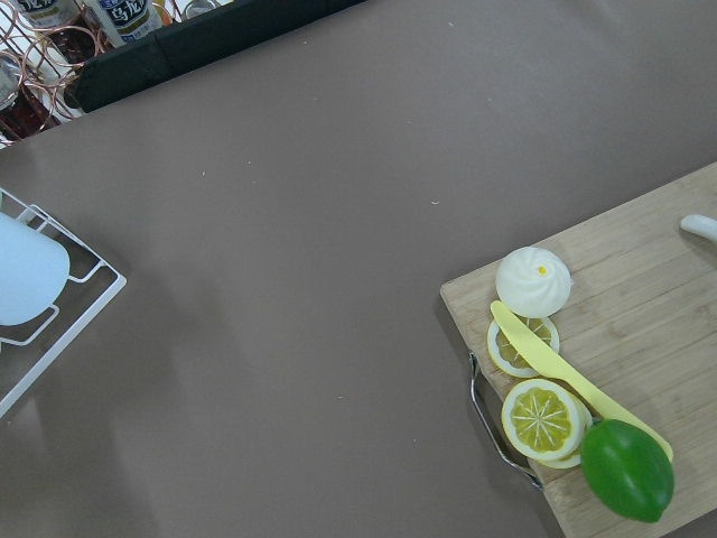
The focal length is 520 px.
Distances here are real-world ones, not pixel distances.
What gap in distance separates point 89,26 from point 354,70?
0.308m

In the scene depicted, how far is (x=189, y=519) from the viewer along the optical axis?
412 millimetres

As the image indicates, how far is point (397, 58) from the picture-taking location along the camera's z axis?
0.559m

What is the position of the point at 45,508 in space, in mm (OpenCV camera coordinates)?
(-256, 193, 422)

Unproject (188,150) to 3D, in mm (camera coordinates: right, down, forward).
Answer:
(-175, -125, 536)

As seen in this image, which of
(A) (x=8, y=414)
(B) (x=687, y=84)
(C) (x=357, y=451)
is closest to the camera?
(C) (x=357, y=451)

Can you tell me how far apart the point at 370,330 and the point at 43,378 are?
0.964 ft

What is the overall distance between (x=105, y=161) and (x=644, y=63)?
0.566 m

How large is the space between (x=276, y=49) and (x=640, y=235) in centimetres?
41.7

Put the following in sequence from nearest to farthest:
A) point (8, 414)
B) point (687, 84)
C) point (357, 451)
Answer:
point (357, 451) → point (8, 414) → point (687, 84)

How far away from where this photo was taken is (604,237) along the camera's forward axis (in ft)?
1.503

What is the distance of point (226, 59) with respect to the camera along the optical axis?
575 millimetres

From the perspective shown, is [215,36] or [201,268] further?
[215,36]

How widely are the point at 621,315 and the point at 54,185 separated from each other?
1.817 ft

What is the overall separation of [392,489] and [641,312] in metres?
0.250

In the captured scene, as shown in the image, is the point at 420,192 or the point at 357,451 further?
the point at 420,192

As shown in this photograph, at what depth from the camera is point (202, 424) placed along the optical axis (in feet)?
1.436

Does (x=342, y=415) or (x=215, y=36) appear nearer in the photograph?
(x=342, y=415)

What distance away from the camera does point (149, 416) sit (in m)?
0.443

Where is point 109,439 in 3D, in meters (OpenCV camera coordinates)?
(-0.211, 0.142, 0.439)

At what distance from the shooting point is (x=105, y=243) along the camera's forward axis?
505mm

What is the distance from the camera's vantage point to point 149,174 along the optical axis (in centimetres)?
53.0

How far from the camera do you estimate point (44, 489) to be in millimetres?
428
